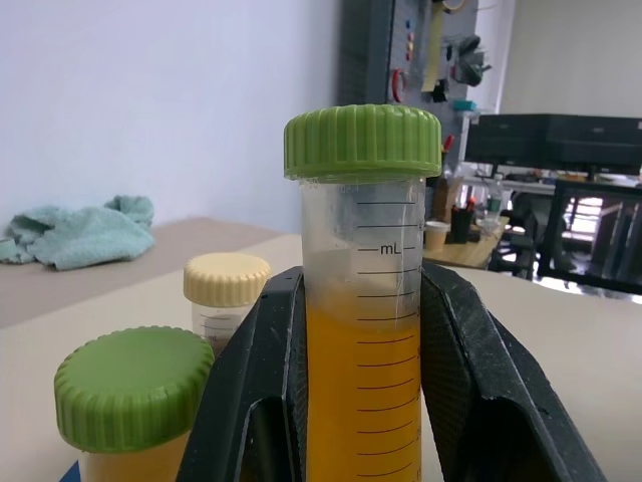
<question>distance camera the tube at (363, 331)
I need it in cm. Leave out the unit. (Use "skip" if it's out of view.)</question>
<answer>7.9</answer>
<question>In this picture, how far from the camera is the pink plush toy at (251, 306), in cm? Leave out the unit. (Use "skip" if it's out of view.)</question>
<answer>skip</answer>
